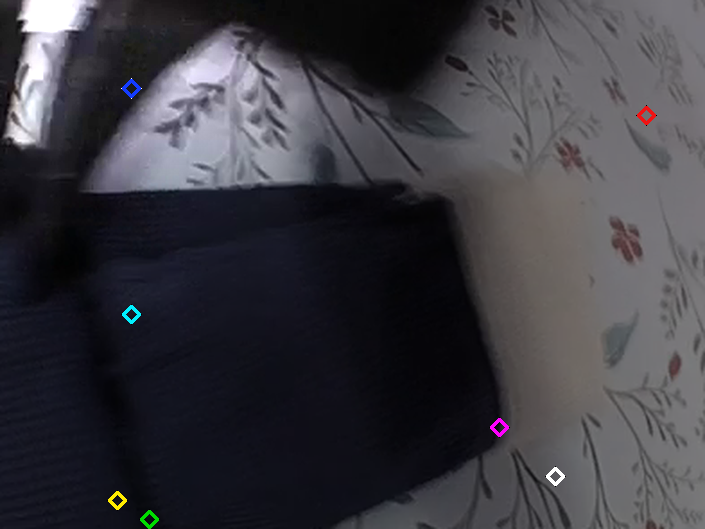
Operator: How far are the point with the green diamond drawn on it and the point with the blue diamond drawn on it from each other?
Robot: Looks like 3.1 in.
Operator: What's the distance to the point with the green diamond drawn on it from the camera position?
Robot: 4.1 in, roughly.
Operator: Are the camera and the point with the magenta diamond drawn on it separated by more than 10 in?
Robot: nope
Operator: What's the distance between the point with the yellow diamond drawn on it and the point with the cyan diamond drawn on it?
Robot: ~1.5 in
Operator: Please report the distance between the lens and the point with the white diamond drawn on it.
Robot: About 6.5 in from the camera.
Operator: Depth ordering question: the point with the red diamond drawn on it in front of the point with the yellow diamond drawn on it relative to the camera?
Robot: nope
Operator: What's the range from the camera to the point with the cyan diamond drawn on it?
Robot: Its depth is about 4.6 in.
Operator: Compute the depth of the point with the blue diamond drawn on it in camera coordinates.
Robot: Close to 3.8 in.
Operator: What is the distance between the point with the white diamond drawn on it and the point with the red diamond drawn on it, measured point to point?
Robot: Just about 6.1 in.
